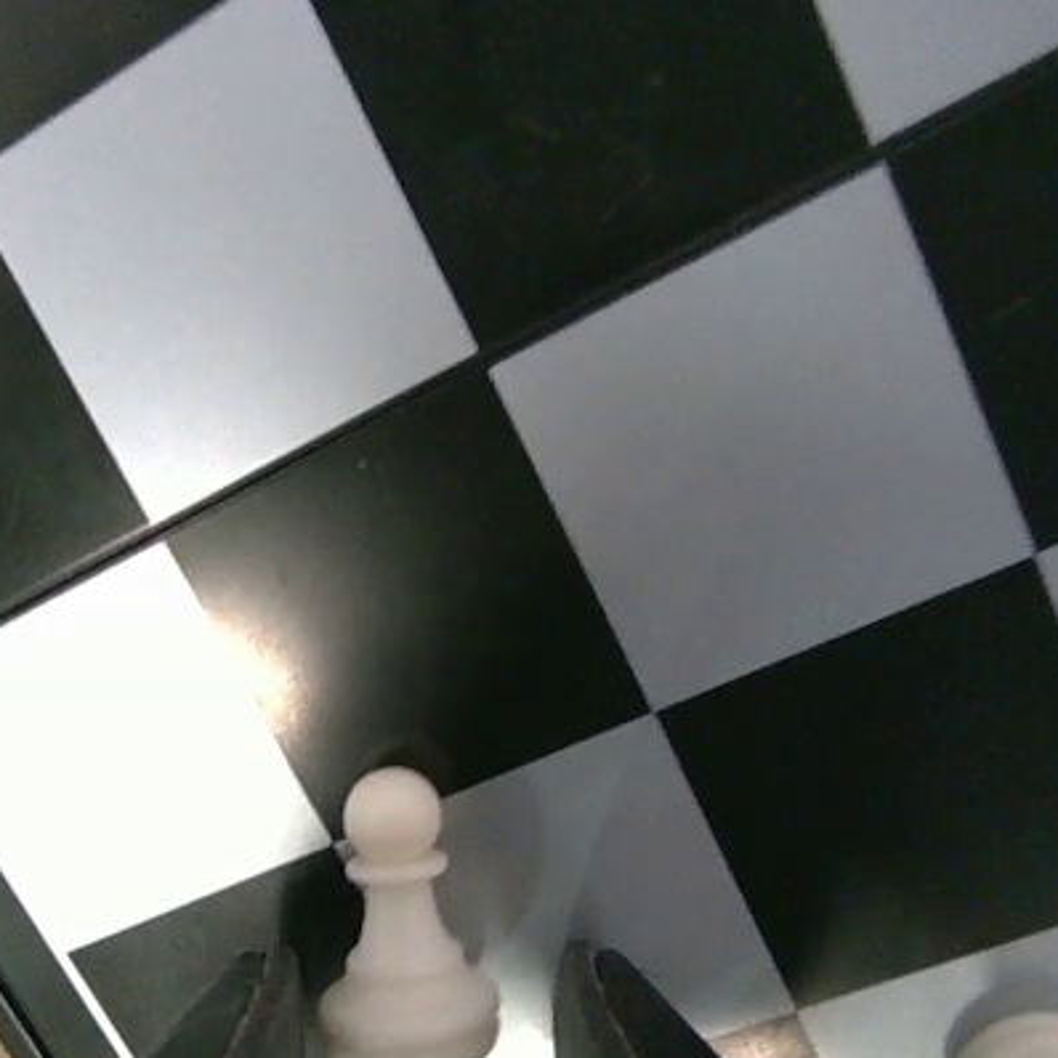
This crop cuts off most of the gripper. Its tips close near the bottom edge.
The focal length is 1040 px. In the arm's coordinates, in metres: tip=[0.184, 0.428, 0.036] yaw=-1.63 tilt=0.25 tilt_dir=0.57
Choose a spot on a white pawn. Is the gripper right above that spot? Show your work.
White pawn: pixel (410, 1011)
Spot straight below the gripper: (426, 1012)
Error right in the image ≈ 0.001 m
Error up in the image ≈ 0.006 m
Image right, in the arm's axes = (cos(yaw), sin(yaw)) = (cos(-1.63), sin(-1.63)) = (-0.059, -0.998)
Image up, in the arm's axes = (-sin(yaw), cos(yaw)) = (0.998, -0.059)
Move = error right × image right + error up × image up = 0.001 × (-0.059, -0.998) + 0.006 × (0.998, -0.059) = (0.006, -0.001) m
New position = tip + move = (0.184, 0.428) + (0.006, -0.001) = (0.190, 0.427) m
Length of the move = √(0.006² + (-0.001)²) = 0.006 m
Lined up (within 0.02 m)? 0.006 < 0.02, so yes
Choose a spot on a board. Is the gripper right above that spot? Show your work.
Board: pixel (689, 426)
Spot straight below the gripper: (426, 1012)
Error right in the image ≈ 0.021 m
Error up in the image ≈ 0.053 m
Image right, in the arm's axes = (cos(yaw), sin(yaw)) = (cos(-1.63), sin(-1.63)) = (-0.059, -0.998)
Image up, in the arm's axes = (-sin(yaw), cos(yaw)) = (0.998, -0.059)
Move = error right × image right + error up × image up = 0.021 × (-0.059, -0.998) + 0.053 × (0.998, -0.059) = (0.052, -0.024) m
New position = tip + move = (0.184, 0.428) + (0.052, -0.024) = (0.236, 0.404) m
Length of the move = √(0.052² + (-0.024)²) = 0.057 m
Lined up (within 0.02 m)? 0.057 ≥ 0.02, so no
